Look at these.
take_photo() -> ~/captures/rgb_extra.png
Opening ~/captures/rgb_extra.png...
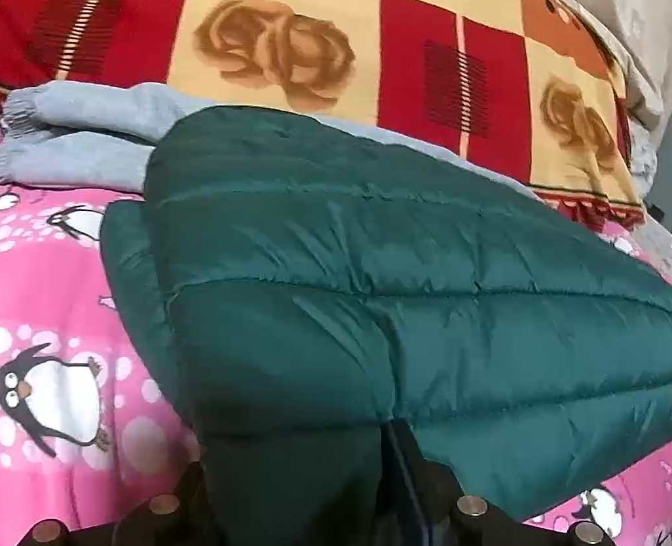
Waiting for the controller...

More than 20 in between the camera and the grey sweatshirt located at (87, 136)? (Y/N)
N
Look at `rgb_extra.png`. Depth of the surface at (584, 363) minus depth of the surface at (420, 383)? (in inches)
Seen from the camera, the surface at (584, 363) lies further off than the surface at (420, 383) by about 0.8 in.
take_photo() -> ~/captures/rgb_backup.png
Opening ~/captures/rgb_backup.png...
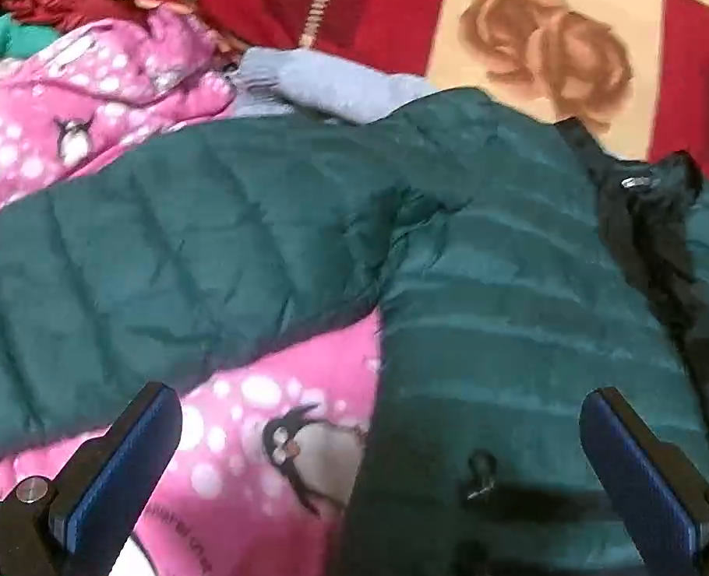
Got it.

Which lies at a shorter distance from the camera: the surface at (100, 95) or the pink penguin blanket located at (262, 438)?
From the camera's viewpoint, the closer of the surface at (100, 95) and the pink penguin blanket located at (262, 438) is the pink penguin blanket located at (262, 438).
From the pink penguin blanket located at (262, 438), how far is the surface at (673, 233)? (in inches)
The vector from the pink penguin blanket located at (262, 438) to the surface at (673, 233) has a length of 16.1 in.
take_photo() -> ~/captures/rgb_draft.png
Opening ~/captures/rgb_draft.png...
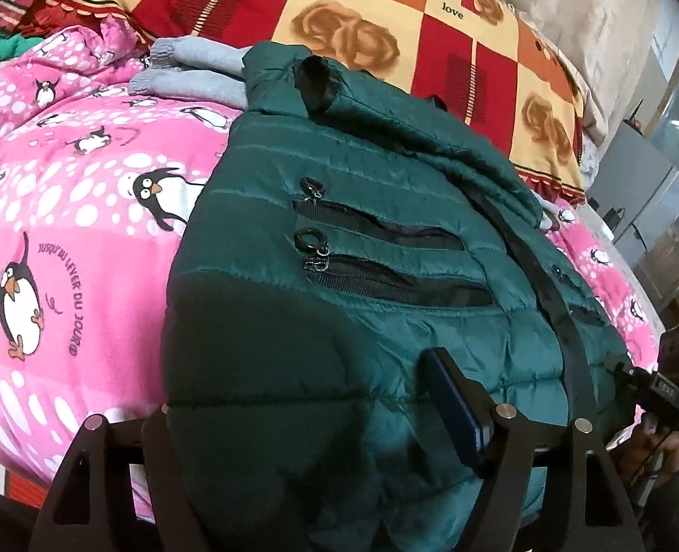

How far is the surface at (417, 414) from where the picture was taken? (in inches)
Measured from the camera, the surface at (417, 414) is 3.7 in away.
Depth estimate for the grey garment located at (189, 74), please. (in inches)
The camera's distance to the grey garment located at (189, 74) comes out to 11.2 in.
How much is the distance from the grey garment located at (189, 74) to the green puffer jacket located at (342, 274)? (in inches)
As the crow flies, the grey garment located at (189, 74) to the green puffer jacket located at (342, 274) is 14.7 in.
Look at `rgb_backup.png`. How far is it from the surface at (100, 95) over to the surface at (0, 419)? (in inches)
The estimated distance from the surface at (0, 419) to the surface at (100, 95) is 12.5 in.
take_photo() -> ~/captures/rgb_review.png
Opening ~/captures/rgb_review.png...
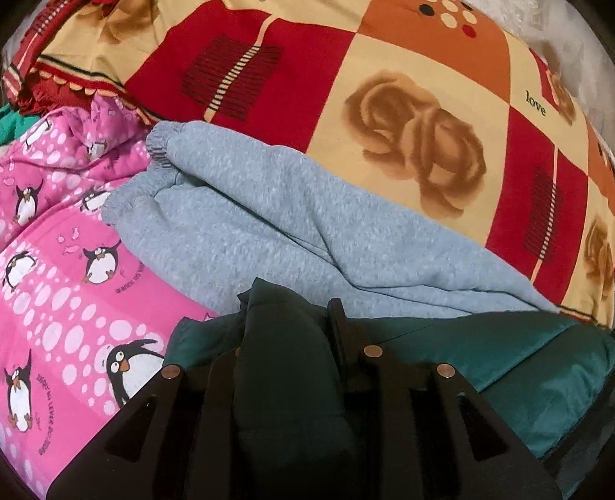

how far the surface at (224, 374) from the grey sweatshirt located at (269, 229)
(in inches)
The vector from the surface at (224, 374) to the grey sweatshirt located at (269, 229) has a length of 6.3 in.
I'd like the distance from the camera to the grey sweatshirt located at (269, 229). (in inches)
The estimated depth of the grey sweatshirt located at (269, 229) from the camera is 8.7 in.
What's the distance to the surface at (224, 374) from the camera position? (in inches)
The camera is separated from the surface at (224, 374) by 2.9 in.
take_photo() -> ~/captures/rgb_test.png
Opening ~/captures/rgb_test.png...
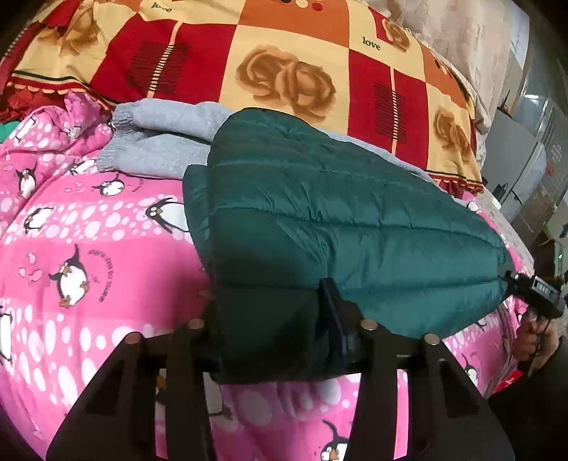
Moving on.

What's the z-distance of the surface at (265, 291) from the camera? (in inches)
From the lens, the surface at (265, 291) is about 4.0 in away.
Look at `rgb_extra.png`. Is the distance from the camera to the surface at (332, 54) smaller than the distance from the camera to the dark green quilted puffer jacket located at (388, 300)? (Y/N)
N
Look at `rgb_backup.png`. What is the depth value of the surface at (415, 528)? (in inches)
Seen from the camera, the surface at (415, 528) lies at a depth of 6.7 in.
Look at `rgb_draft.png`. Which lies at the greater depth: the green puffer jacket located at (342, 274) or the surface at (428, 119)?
Between the green puffer jacket located at (342, 274) and the surface at (428, 119), the one lying at greater depth is the surface at (428, 119).
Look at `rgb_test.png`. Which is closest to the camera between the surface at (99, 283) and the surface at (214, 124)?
Comparing the surface at (99, 283) with the surface at (214, 124), the nearer to the camera is the surface at (99, 283).
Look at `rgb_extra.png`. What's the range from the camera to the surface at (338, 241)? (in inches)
The camera sees the surface at (338, 241) at a depth of 5.0 in.
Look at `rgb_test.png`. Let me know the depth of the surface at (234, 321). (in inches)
The z-distance from the camera to the surface at (234, 321) is 3.5 in.
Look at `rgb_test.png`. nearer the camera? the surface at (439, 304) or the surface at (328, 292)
Of the two, the surface at (439, 304) and the surface at (328, 292), the one nearest the camera is the surface at (328, 292).
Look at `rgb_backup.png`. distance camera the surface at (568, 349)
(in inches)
The distance from the camera to the surface at (568, 349) is 9.7 in.
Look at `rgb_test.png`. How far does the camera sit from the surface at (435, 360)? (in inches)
Relative to the camera, the surface at (435, 360) sits at a depth of 2.1 in.
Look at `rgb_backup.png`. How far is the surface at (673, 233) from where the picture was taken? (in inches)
The depth at the surface at (673, 233) is 15.2 in.
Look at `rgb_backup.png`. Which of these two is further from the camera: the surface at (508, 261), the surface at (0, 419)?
Depth comparison of the surface at (508, 261) and the surface at (0, 419): the farther is the surface at (508, 261).
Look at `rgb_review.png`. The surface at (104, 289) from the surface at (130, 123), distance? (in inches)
The 3D distance between the surface at (104, 289) and the surface at (130, 123) comes to 8.7 in.
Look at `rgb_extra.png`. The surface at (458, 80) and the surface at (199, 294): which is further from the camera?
When the surface at (458, 80) and the surface at (199, 294) are compared by camera distance, the farther is the surface at (458, 80).
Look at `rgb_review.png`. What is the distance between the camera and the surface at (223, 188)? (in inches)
From the lens, the surface at (223, 188) is about 8.3 in away.
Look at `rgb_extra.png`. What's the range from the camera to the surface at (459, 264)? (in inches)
The distance between the lens and the surface at (459, 264) is 5.3 in.
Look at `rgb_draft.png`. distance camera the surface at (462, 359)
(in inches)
The depth at the surface at (462, 359) is 4.4 in.
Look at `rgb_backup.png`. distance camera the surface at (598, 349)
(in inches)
Relative to the camera, the surface at (598, 349) sits at a depth of 10.0 in.
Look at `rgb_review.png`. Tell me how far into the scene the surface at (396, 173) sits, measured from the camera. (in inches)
The surface at (396, 173) lies at roughly 10.5 in from the camera.
